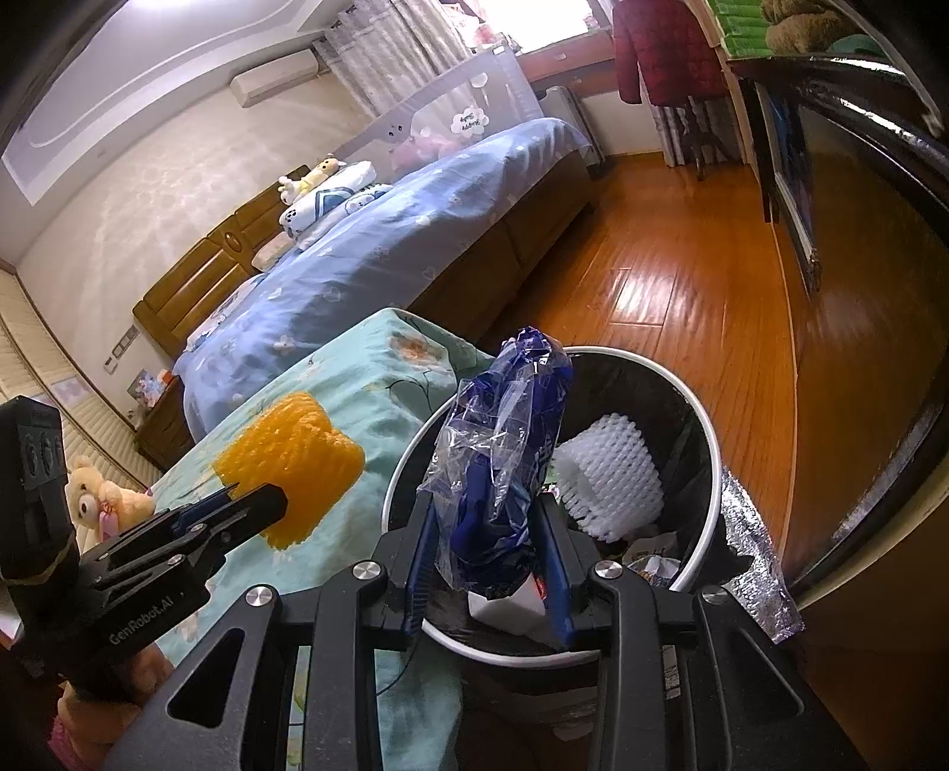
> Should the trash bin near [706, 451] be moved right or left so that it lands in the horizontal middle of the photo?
left
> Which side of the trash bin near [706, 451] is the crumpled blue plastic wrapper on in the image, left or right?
left
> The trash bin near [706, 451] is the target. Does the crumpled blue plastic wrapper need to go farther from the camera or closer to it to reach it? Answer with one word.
farther
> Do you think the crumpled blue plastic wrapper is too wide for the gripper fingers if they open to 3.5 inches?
nope
